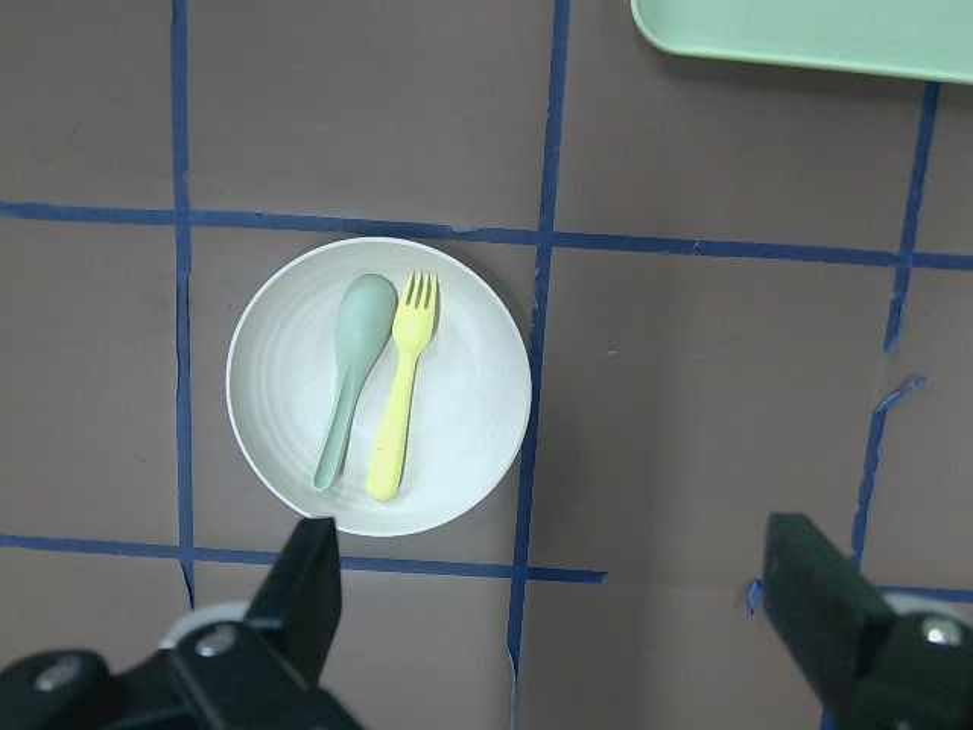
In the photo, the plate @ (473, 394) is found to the left of the gripper.
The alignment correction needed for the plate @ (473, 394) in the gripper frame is 1.4 in to the left and 2.0 in down.
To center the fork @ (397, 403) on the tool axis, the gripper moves 3.4 in to the left and 2.1 in down.
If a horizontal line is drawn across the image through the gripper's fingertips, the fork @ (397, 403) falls above it.
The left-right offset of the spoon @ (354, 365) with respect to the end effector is 4.5 in to the left.
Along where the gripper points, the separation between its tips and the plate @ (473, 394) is 12.7 in.
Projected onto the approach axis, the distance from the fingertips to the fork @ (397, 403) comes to 12.3 in.
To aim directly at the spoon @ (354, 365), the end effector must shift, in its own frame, down.
